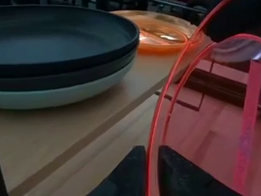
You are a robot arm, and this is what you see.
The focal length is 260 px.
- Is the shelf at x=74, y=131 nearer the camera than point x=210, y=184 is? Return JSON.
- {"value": false}
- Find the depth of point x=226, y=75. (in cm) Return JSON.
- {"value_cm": 15}
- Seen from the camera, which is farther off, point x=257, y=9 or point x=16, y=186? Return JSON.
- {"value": "point x=16, y=186"}
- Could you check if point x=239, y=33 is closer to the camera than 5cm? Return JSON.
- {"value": false}
